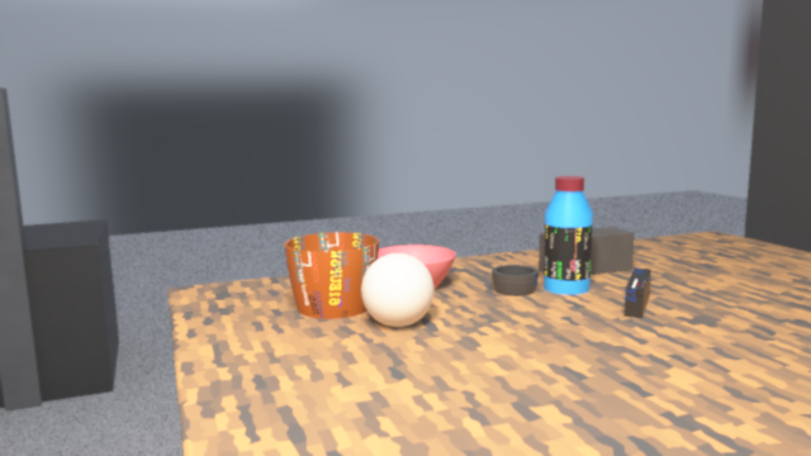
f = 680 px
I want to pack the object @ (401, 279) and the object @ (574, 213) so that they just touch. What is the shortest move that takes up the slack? 6.2 in
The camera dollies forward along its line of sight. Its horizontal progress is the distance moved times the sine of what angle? 79°
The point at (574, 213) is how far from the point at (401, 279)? 8.5 in
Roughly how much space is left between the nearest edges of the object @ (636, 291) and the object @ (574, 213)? 1.7 in
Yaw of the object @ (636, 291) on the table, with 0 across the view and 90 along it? 66°
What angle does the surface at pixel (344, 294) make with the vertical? 10°
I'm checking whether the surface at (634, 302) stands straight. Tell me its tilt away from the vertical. 0°
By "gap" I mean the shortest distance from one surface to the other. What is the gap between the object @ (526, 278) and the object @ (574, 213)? 0.3 in
